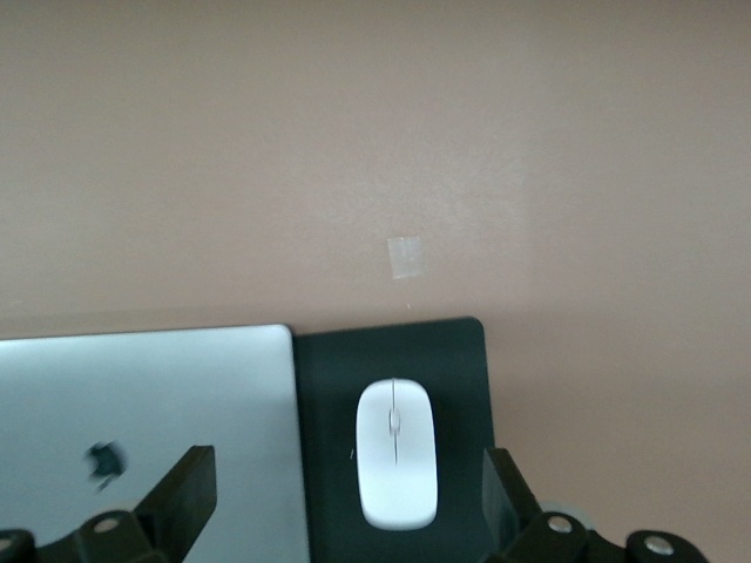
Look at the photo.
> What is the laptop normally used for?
It is normally used for computing tasks such as writing, browsing and running programs.
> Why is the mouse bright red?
It isn't; it's white.
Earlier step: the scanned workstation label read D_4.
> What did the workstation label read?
The workstation label read D_4.
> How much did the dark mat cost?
I can't tell its price from a photo.
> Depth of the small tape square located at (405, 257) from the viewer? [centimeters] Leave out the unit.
34.5
